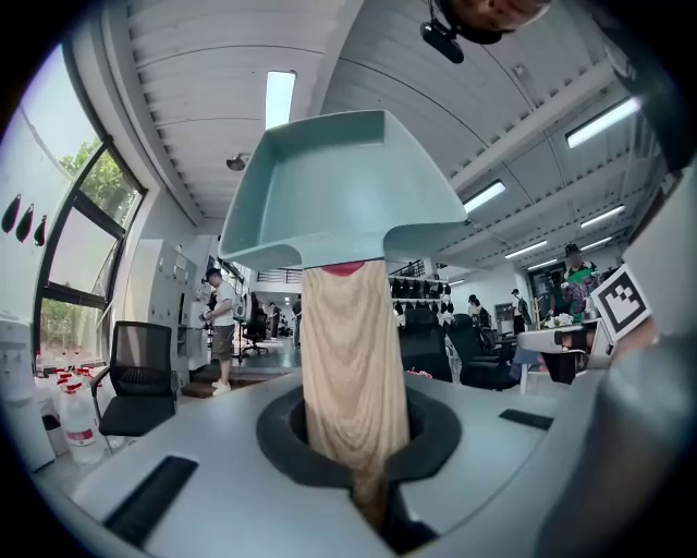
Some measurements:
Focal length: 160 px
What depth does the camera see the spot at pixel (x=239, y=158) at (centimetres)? The spot at pixel (x=239, y=158) sits about 120.8 centimetres away.
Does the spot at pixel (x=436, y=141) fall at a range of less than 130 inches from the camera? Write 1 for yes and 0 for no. 1
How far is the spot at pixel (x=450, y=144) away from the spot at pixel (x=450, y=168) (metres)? Roughly 0.392 metres.
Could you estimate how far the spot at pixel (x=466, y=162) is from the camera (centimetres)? About 160.4 centimetres.
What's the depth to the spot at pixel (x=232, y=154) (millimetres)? Around 1433 millimetres.
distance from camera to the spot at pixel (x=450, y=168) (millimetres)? Its depth is about 1743 millimetres.
